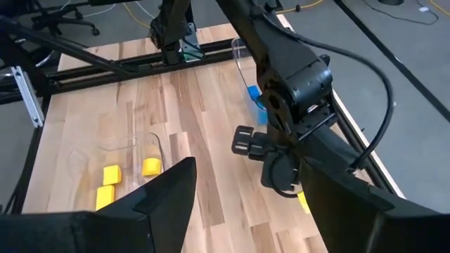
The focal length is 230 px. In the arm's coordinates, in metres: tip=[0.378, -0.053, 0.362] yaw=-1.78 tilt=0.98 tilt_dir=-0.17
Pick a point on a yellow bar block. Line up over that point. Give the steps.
Yellow bar block: at (152, 162)
Where the gripper would land: below the picture
Error right in the picture ≈ -0.195 m
Error up in the picture ≈ 0.174 m
Picture right, in the arm's axes = (cos(yaw), sin(yaw)) = (cos(-1.78), sin(-1.78)) = (-0.208, -0.978)
Picture up, in the arm's axes = (-sin(yaw), cos(yaw)) = (0.978, -0.208)
Move = error right * picture right + error up * picture up = -0.195 * (-0.208, -0.978) + 0.174 * (0.978, -0.208) = (0.211, 0.155) m
Target = tip + move = (0.378, -0.053) + (0.211, 0.155) = (0.589, 0.102) m
Length of the move = sqrt(0.211^2 + 0.155^2) = 0.262 m
Lined up to begin with (within 0.02 m)? 0.262 >= 0.02, so no
